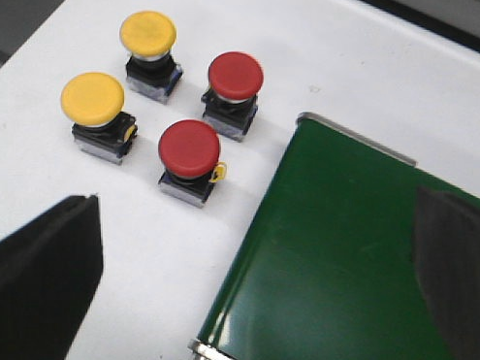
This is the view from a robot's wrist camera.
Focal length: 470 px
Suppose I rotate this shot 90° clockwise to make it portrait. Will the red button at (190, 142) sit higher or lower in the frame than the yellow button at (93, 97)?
lower
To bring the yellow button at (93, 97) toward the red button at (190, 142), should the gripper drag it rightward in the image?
yes
